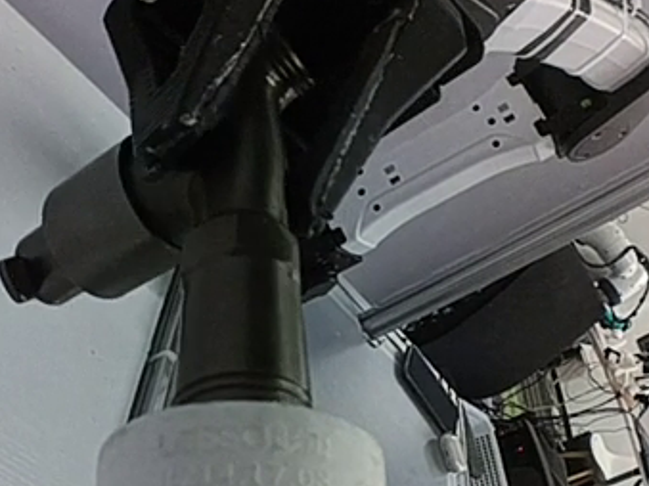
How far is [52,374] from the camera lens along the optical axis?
1.404ft

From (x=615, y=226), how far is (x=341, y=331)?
4.955 feet

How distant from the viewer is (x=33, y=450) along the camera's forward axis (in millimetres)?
381

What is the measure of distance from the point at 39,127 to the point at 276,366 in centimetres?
54.3

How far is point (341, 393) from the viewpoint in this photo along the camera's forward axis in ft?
2.440

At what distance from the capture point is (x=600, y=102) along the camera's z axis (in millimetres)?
451

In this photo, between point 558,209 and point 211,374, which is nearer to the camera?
point 211,374

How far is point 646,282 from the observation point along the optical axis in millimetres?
1970

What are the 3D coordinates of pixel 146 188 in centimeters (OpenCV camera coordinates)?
(-3.5, -1.1, 12.7)

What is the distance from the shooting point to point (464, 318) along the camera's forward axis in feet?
4.746

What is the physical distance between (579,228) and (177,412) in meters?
0.786

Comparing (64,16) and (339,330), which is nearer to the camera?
(64,16)

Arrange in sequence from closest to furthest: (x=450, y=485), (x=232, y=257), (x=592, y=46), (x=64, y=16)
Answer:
(x=232, y=257) → (x=592, y=46) → (x=64, y=16) → (x=450, y=485)

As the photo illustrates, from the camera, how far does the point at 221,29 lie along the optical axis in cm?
11.5

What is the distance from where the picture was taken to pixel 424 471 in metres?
0.825

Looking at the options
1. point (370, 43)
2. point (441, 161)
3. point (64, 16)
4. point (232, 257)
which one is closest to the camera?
point (232, 257)

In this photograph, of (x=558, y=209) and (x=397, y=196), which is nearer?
(x=397, y=196)

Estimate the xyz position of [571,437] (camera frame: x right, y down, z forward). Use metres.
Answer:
(1.667, 1.243, 4.002)

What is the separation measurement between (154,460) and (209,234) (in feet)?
0.136

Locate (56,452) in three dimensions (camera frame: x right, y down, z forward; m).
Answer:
(-0.179, 0.140, 0.396)

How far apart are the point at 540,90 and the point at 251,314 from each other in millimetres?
453

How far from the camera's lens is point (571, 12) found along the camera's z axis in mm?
333

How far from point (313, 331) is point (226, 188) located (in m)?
0.662
